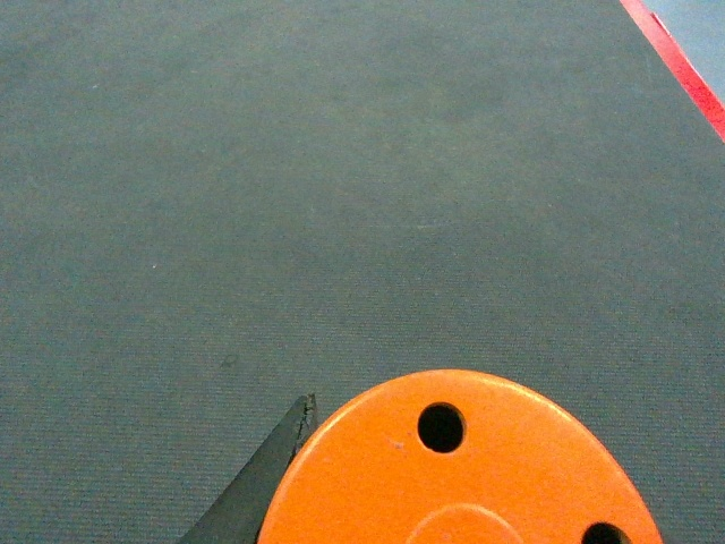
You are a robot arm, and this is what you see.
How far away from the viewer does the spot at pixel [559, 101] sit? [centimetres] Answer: Depth: 45.2 centimetres.
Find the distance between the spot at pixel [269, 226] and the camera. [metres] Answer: That's 0.347 metres.
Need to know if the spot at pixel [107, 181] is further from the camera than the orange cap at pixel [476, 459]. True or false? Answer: true
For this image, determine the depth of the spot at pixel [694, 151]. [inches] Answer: I'd say 15.7 inches.
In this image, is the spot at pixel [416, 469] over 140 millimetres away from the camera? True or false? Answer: false
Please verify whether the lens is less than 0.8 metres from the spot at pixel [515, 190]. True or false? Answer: true
